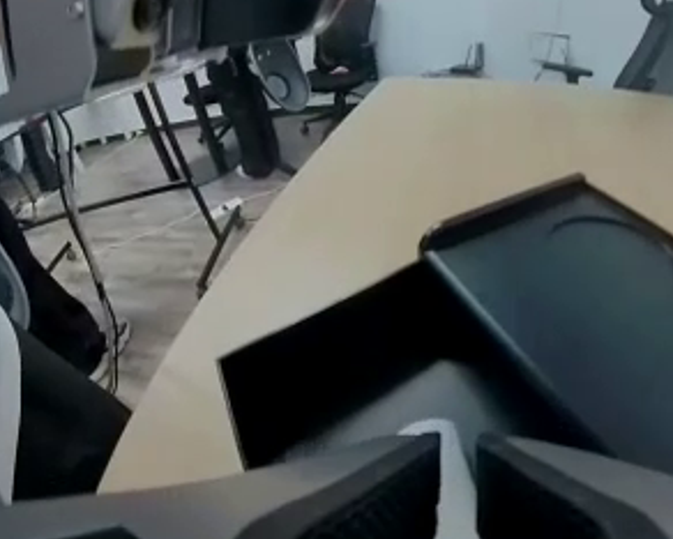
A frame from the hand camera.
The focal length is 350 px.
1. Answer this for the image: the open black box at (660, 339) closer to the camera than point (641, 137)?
Yep.
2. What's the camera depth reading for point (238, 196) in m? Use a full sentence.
From the look of it, point (238, 196) is 2.249 m from the camera.
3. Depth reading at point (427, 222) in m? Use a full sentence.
The distance between the lens and point (427, 222) is 0.344 m.
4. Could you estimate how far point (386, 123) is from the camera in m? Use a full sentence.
In this image, the depth of point (386, 123) is roughly 0.578 m.
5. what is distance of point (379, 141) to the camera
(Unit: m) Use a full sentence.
The distance between the lens and point (379, 141) is 0.520 m.
